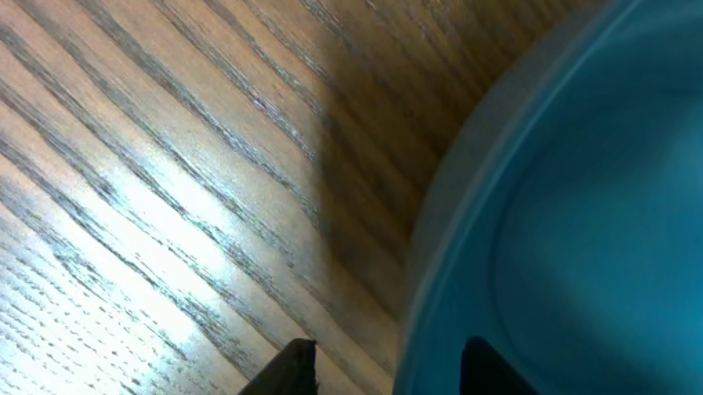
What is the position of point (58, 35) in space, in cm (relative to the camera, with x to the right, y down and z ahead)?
(-6.5, -3.6, 10.4)

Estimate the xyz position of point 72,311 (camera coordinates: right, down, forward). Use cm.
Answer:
(-7.3, 3.0, 12.1)

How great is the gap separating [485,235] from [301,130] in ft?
0.18

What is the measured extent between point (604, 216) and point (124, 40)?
0.417ft

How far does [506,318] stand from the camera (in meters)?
0.12

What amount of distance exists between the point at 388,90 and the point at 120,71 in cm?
6.3

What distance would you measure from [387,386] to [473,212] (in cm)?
6.1

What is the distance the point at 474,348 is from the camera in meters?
0.09

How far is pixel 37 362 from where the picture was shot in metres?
0.12

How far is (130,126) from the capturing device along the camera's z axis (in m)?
0.11

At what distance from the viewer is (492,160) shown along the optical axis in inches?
4.34

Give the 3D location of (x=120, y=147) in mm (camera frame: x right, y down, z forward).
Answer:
(-55, -12, 111)

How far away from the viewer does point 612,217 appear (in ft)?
0.39

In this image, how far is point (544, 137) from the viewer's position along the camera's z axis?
0.11 meters

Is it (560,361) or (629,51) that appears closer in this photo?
(629,51)

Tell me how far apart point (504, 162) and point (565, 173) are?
0.058 feet

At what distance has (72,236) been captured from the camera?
0.12m

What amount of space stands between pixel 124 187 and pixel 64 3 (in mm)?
42

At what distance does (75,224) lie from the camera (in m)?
0.12
